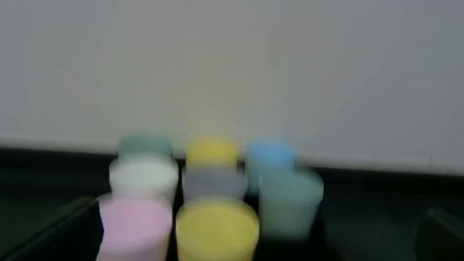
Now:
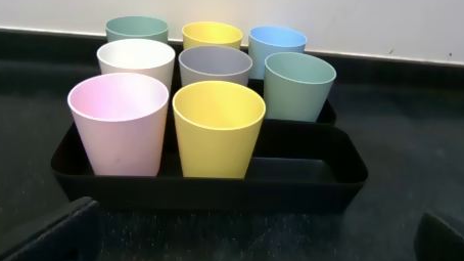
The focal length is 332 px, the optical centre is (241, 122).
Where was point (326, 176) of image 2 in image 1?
out of view
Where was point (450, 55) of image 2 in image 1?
[431, 161]
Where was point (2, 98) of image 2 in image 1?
[15, 211]
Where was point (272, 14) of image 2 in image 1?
[265, 130]
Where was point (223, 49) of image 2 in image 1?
[221, 170]
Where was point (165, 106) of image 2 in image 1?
[168, 235]
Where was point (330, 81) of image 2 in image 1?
[317, 201]
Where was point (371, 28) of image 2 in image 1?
[355, 140]
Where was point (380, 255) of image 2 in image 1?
out of view
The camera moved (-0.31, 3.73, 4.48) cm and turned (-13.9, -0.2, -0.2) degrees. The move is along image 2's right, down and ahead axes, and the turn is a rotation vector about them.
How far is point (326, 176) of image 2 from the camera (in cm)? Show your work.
Match in image 1: out of view, so can't triangulate
Estimated depth ≈ 33.4 cm
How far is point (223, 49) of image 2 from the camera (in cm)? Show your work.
Match in image 1: (221, 170)
Lens distortion: small
Without the rotation = (221, 170) rotated by (13.9, 0.2, 0.2) degrees = (222, 89)
Disparity in y = 89 − 49 = 40 px
Pixels from centre = 89 − 122 = -33 px
Depth = (focal length × move down − pixels from centre × move ahead) ÷ disparity = (332 × 3.73 − (-33) × 4.48) ÷ 40 = (1238.36 − (-147.84)) ÷ 40 = 1386.2 ÷ 40 = 34.7 cm
